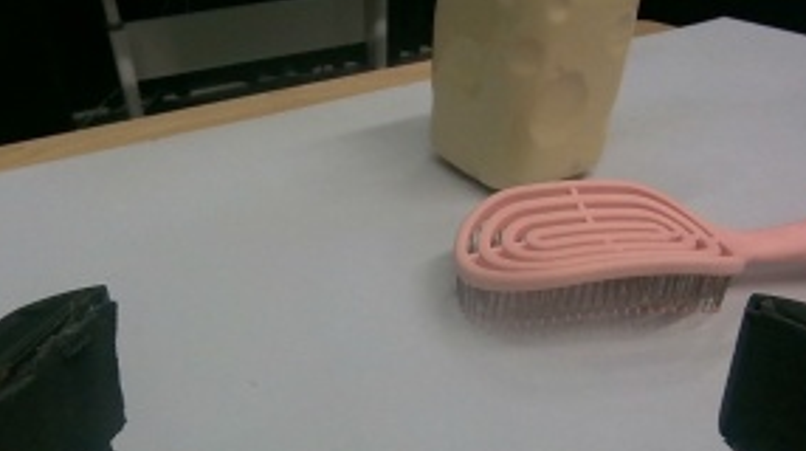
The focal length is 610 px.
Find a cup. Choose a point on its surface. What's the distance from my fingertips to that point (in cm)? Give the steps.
Where the fingertips would meet: pixel (415, 331), depth ~ 11.4 cm
Cup: pixel (536, 12), depth ~ 27.9 cm
Forward = object depth - fingertip depth = 27.9 - 11.4 = 16.5 cm
Right of the fingertips ~ 7.0 cm
Down from the fingertips ~ -13.5 cm
Distance = sqrt(forward**2 + right**2 + down**2) = sqrt(16.5**2 + 7.0**2 + (-13.5)**2) = 22.4 cm
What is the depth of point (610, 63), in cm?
31.4
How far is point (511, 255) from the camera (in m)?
0.25
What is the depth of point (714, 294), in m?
0.26
